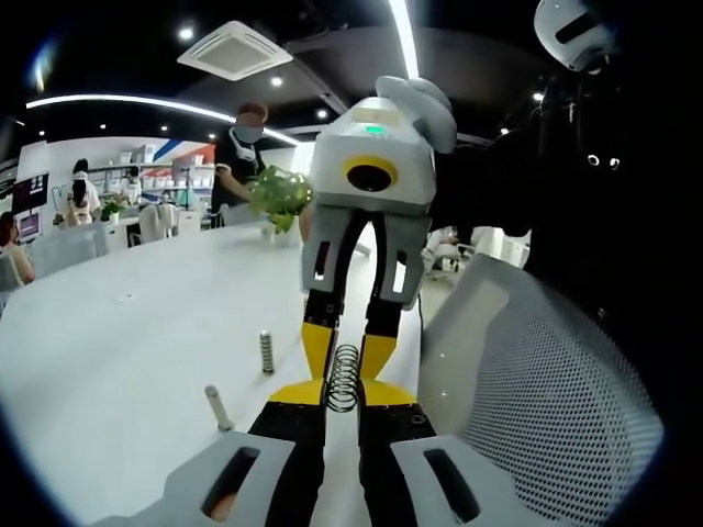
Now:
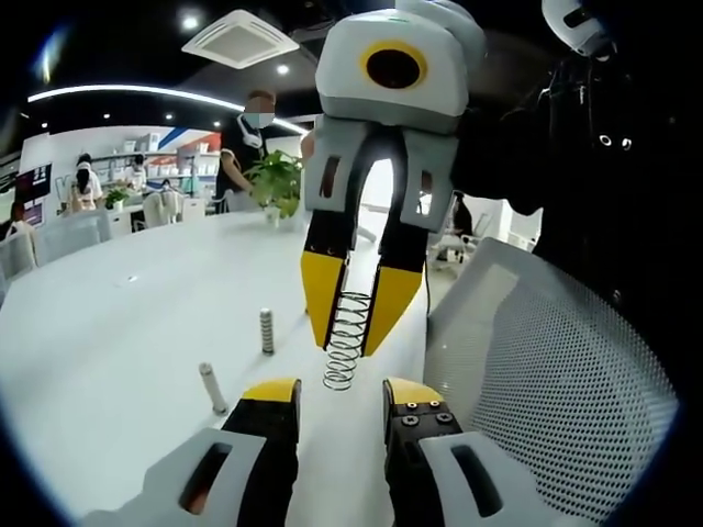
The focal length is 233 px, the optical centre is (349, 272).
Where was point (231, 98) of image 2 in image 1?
[225, 110]
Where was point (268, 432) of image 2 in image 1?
on the gripper
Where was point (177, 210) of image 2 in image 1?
[172, 223]
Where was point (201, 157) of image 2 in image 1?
[196, 169]
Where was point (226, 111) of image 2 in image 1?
[221, 123]
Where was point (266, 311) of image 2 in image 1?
[265, 333]
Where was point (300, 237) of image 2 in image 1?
[295, 253]
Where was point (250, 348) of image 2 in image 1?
[251, 368]
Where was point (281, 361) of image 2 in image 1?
[281, 380]
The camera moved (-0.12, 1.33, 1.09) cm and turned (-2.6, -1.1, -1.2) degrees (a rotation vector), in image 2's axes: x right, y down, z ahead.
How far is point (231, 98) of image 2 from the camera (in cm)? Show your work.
Same point in image 1: (225, 110)
Lens distortion: too large to triangulate
Depth by eye ~ 305.3 cm
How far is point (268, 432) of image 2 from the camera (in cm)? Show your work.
Same point in image 1: it moves with the camera, so can't triangulate
Depth by eye ~ 6.2 cm
